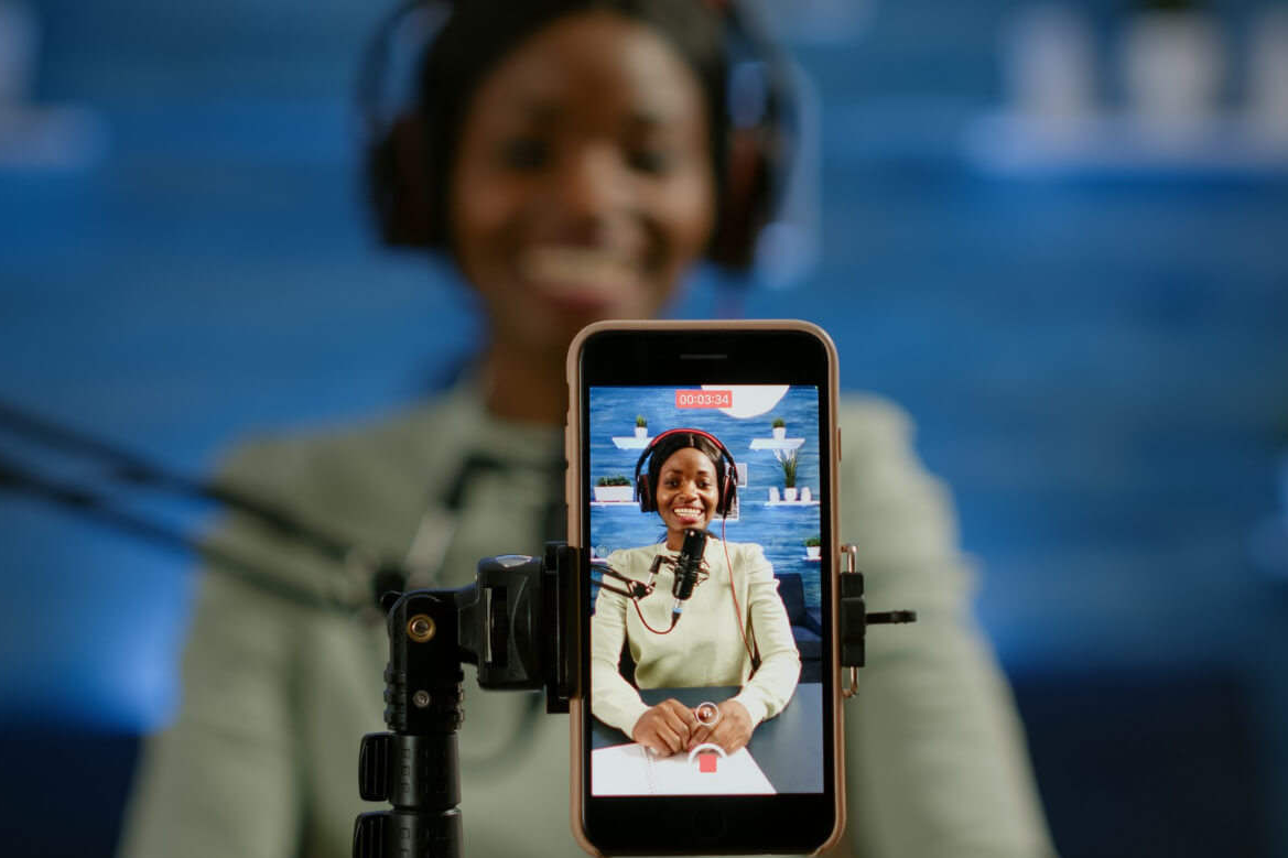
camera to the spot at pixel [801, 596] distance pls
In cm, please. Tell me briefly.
The spot at pixel [801, 596] sits about 52.0 cm away.
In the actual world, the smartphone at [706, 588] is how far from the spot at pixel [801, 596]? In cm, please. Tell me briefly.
approx 2.6 cm
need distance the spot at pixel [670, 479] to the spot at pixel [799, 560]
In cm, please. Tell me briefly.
It comes to 4.1 cm.
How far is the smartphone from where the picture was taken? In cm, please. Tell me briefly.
About 52.1 cm from the camera.
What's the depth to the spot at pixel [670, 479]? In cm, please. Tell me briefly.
Somewhere near 52.5 cm.
